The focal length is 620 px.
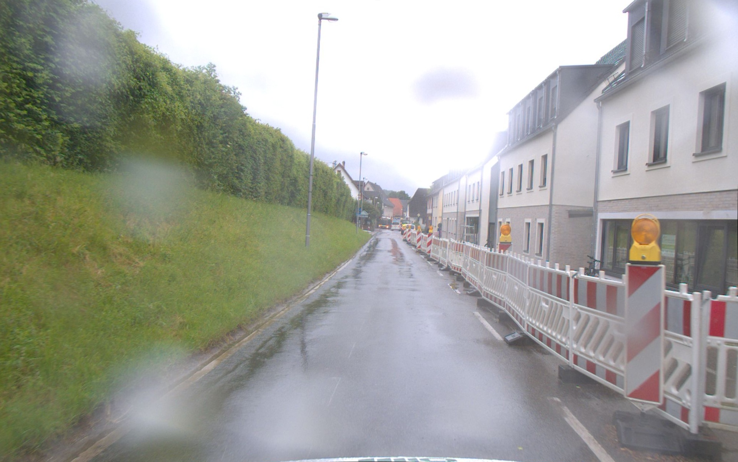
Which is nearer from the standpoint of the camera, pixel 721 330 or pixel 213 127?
pixel 721 330

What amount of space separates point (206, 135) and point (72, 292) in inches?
548

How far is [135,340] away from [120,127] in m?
8.62

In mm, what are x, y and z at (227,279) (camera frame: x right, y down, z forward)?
(-2501, 835, 10501)

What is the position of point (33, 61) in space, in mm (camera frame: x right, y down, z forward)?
(-5533, -2560, 10041)

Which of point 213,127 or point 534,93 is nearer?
point 213,127

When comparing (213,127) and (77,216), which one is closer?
(77,216)

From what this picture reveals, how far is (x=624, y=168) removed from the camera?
58.6 feet

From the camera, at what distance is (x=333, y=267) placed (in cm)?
2120

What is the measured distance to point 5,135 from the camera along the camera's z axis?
974cm

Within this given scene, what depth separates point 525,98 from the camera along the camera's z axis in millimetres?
32785

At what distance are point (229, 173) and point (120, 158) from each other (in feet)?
34.9

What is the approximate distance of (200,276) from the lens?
960cm

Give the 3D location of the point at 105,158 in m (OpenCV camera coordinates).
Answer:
(-5.74, -1.40, 13.22)

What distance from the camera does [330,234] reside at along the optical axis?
3414 cm

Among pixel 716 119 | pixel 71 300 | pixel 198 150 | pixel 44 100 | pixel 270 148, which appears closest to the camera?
pixel 71 300

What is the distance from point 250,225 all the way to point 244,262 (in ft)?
12.6

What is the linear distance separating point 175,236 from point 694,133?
37.0 feet

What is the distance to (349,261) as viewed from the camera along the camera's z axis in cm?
2769

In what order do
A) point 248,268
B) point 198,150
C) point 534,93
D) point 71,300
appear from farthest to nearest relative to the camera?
point 534,93 > point 198,150 > point 248,268 > point 71,300

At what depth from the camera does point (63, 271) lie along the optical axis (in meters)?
6.52

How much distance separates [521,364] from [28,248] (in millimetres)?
4919

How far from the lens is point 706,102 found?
44.7 ft
